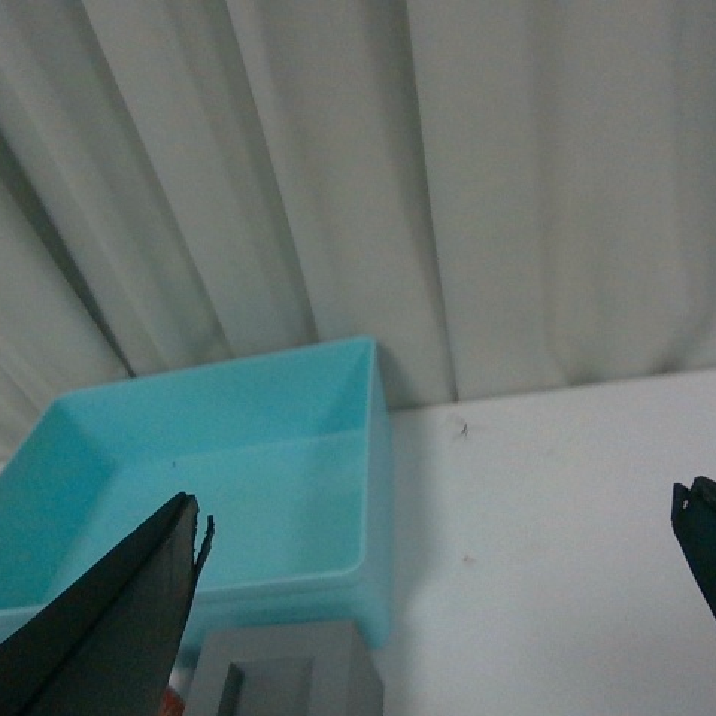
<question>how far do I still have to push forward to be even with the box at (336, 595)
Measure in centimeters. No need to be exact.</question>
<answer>16 cm</answer>
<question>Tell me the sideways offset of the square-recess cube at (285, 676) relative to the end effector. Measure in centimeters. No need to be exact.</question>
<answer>left by 5 cm</answer>
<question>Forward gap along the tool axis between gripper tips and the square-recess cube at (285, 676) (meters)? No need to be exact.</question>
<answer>0.12 m</answer>
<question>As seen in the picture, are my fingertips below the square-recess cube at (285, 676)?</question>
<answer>no</answer>
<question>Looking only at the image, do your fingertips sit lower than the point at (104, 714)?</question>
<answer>no</answer>
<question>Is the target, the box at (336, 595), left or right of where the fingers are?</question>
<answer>left</answer>
